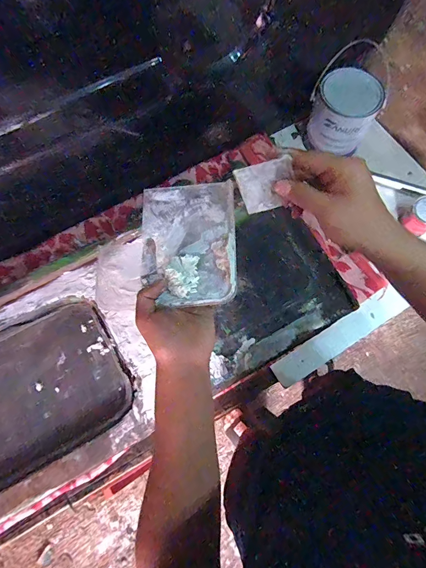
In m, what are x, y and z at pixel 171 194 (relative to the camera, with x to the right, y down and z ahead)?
(-0.053, -0.114, 0.416)

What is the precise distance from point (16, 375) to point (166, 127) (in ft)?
2.032

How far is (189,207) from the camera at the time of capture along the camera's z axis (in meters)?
0.407

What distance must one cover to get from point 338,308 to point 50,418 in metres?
0.593

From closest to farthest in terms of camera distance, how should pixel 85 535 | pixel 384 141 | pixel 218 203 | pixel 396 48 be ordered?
pixel 218 203, pixel 396 48, pixel 384 141, pixel 85 535

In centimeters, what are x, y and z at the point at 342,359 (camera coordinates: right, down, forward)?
(52.5, 30.6, 133.4)

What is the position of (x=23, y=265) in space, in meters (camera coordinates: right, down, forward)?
(-0.416, -0.042, 0.720)

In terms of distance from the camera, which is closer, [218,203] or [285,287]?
[218,203]

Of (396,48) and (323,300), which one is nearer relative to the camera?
(323,300)

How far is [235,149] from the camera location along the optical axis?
83.2 cm

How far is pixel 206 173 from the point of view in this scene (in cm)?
82.4

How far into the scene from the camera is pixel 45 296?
2.146ft

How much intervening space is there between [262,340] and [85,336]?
352 mm

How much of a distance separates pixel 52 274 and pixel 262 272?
434mm

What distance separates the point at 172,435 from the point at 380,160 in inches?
31.78

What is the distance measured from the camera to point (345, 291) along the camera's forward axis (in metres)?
0.675

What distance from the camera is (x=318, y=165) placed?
11.90 inches

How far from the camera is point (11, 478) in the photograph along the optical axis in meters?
0.575

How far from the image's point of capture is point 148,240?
0.403 metres

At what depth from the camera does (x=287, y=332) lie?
0.649 metres

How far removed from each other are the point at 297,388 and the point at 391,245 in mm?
1126

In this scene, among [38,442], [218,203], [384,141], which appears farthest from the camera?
[384,141]

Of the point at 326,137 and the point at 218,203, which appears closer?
the point at 218,203
